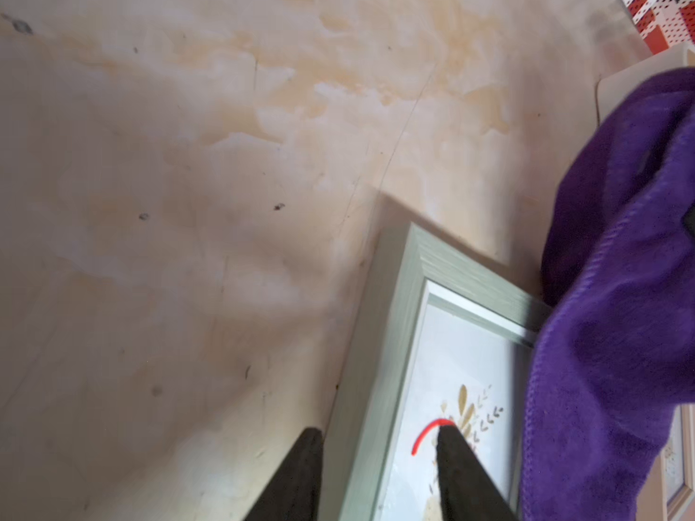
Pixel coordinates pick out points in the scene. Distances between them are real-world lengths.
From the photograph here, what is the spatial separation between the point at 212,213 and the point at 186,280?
2.2 cm

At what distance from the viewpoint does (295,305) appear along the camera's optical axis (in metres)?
0.12

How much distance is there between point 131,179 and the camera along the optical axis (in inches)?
3.99

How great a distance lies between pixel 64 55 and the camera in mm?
95

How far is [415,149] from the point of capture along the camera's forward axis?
0.16 meters

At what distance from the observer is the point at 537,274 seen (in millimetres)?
204

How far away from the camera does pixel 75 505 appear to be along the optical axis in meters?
0.09

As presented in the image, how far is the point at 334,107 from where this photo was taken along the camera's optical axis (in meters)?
0.14

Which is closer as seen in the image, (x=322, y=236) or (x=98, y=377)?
(x=98, y=377)

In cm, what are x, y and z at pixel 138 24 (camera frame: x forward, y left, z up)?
(10.4, 6.4, 6.8)

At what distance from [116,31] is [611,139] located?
20.3cm

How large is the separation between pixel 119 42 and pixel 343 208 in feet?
0.28

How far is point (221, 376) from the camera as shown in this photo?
11.0 centimetres

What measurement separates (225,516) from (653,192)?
0.20 metres

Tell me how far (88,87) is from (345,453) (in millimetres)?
137

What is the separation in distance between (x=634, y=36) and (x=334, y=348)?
531 millimetres

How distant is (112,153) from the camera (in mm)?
100

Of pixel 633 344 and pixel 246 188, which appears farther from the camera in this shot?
pixel 633 344

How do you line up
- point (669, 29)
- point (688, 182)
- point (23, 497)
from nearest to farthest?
point (23, 497) → point (688, 182) → point (669, 29)

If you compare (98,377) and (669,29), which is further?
(669,29)

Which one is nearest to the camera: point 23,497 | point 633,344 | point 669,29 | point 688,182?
point 23,497

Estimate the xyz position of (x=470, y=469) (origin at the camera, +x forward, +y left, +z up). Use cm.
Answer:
(7.1, -2.9, -4.6)

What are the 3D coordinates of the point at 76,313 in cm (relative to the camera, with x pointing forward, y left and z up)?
(9.4, 7.4, -1.4)
